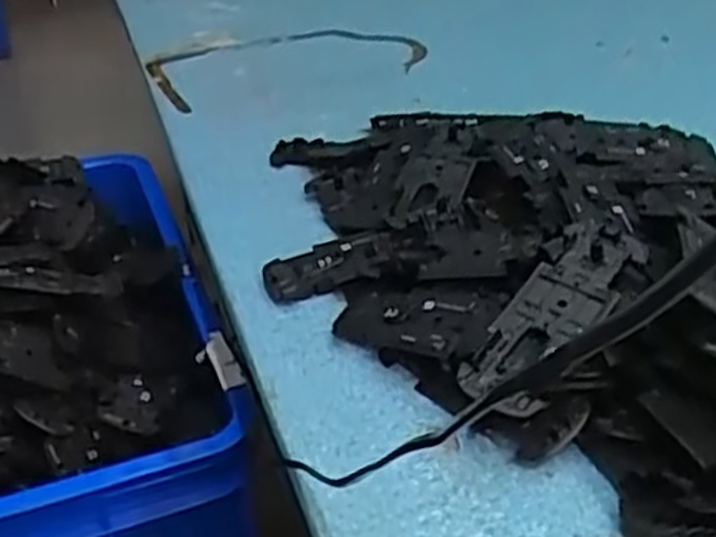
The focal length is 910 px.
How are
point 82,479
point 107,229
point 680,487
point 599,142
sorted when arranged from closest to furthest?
point 680,487, point 82,479, point 599,142, point 107,229

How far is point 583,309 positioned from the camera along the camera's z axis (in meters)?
0.452

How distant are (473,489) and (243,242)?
0.284 meters

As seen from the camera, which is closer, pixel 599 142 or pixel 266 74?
pixel 599 142

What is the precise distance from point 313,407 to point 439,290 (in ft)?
0.317

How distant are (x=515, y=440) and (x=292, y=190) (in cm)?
30.6

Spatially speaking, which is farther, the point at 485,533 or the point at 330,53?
the point at 330,53

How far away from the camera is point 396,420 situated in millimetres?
475

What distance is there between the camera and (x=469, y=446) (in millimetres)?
455

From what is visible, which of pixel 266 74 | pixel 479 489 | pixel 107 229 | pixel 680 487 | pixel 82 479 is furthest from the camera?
pixel 266 74

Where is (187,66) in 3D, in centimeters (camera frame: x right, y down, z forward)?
(-16.9, -20.1, 90.2)

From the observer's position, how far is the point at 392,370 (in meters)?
0.505

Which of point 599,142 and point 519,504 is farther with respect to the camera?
point 599,142

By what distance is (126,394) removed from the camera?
2.287 ft

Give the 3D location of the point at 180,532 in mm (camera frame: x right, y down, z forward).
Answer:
(-131, 195, 673)

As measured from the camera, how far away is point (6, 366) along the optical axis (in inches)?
25.68

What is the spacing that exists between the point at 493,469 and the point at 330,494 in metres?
0.081

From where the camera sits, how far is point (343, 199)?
64.9 centimetres

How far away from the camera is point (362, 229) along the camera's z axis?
0.599 meters

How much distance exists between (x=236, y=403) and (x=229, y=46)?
0.402 m

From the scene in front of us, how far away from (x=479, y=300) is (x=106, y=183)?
65.6cm

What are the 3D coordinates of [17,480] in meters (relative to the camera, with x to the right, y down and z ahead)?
(-0.227, 0.141, 0.610)

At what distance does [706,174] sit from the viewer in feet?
2.033
